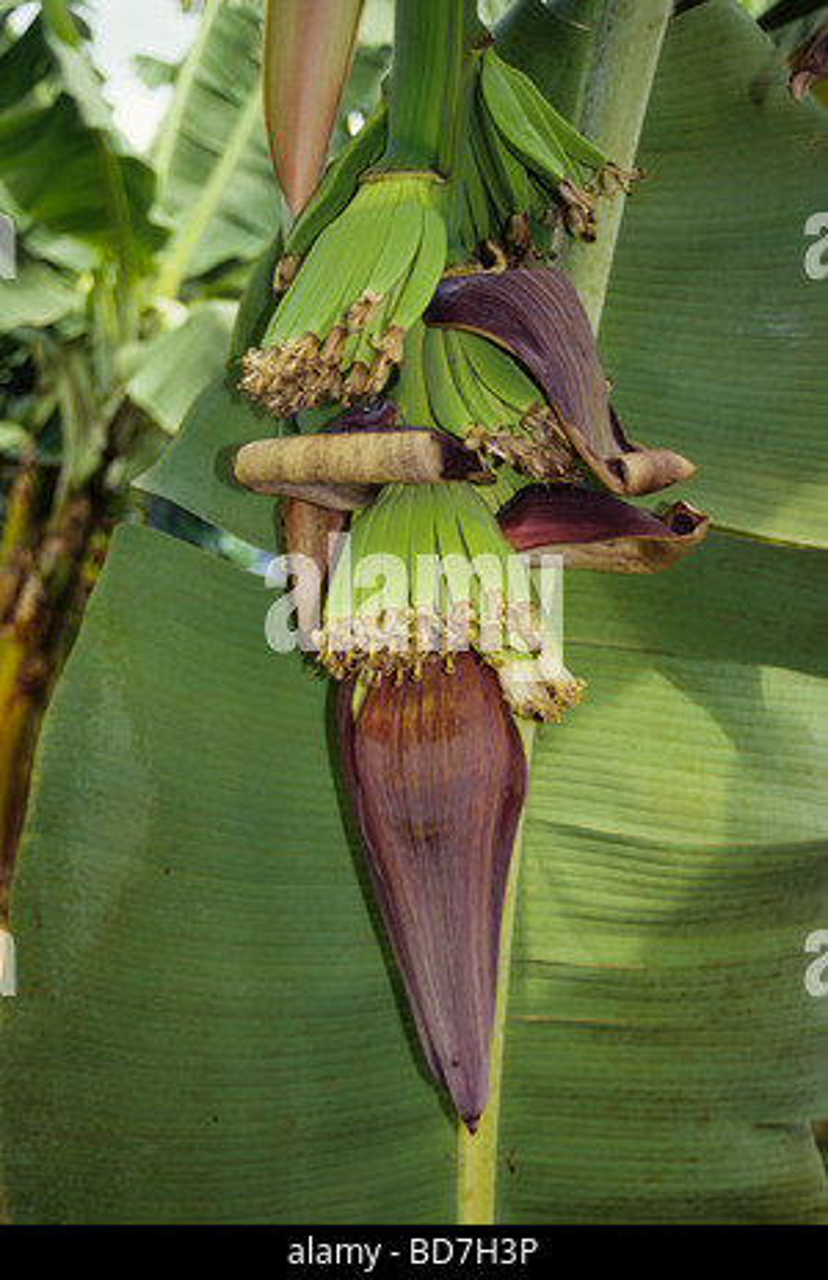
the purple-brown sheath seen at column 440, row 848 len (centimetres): 23.0
